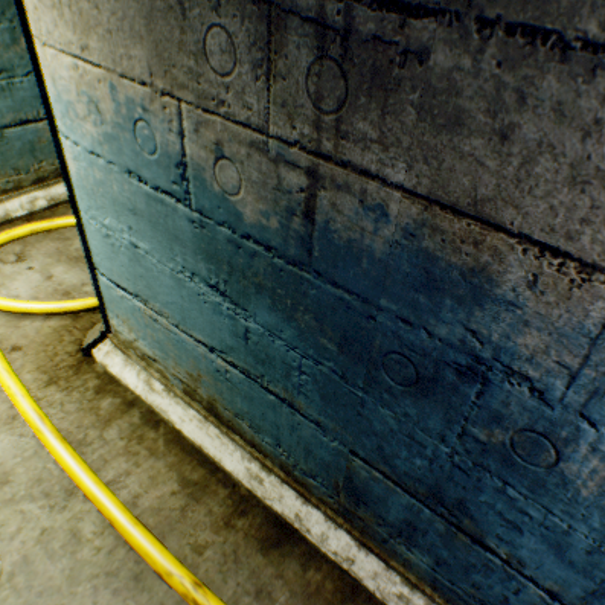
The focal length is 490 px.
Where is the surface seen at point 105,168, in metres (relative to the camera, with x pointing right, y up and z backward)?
(-0.72, 0.49, -1.85)

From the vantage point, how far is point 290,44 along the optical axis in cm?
107

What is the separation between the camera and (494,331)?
1.06 m

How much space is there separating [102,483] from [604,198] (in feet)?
7.02

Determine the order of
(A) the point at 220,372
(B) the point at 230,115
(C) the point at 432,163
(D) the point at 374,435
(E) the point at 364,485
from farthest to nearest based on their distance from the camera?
(A) the point at 220,372, (E) the point at 364,485, (D) the point at 374,435, (B) the point at 230,115, (C) the point at 432,163

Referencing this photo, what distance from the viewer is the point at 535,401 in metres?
1.07

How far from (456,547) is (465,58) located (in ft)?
4.62

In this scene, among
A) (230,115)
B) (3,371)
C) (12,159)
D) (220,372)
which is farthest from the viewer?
(12,159)

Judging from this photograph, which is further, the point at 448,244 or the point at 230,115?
the point at 230,115

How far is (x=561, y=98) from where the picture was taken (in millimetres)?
772

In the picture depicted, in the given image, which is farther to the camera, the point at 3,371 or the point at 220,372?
the point at 3,371

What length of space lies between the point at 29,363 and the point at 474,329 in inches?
98.0

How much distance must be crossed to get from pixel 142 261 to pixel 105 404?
93 centimetres

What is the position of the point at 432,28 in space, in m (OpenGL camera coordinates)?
(0.23, 0.48, -0.86)

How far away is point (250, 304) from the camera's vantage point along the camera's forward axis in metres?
1.64

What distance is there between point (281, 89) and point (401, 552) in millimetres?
1598

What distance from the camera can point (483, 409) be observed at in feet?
3.88

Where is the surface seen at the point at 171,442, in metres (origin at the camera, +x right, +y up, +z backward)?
(-0.63, -0.68, -2.37)

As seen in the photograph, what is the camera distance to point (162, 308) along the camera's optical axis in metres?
2.10

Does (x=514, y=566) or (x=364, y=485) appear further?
(x=364, y=485)

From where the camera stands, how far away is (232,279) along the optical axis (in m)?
1.65

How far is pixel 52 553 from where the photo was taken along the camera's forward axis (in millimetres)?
1959

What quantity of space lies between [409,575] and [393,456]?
0.60 metres
